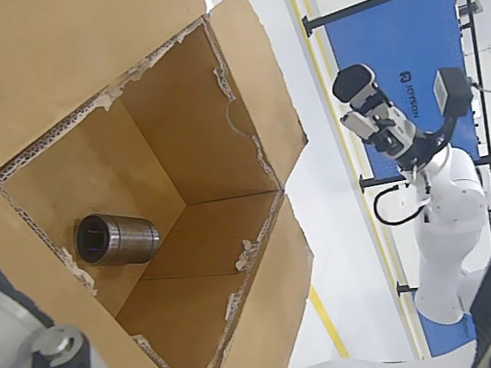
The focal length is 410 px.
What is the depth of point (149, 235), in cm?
44.5
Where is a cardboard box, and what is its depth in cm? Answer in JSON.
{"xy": [45, 5], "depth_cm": 21.6}
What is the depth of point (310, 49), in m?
3.090
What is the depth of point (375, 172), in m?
3.710
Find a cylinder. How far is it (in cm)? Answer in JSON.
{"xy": [102, 239], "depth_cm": 41.3}
